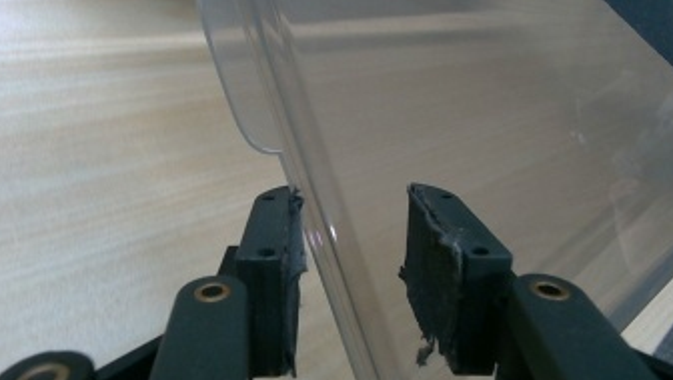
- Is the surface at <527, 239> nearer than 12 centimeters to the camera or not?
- No.
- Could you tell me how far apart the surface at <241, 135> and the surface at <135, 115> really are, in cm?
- 4 centimeters.
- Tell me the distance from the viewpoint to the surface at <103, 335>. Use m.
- 0.12 meters.
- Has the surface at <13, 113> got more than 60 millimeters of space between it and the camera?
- Yes.
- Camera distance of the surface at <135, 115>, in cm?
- 16 centimeters.
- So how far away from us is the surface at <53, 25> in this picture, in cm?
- 17 centimeters.
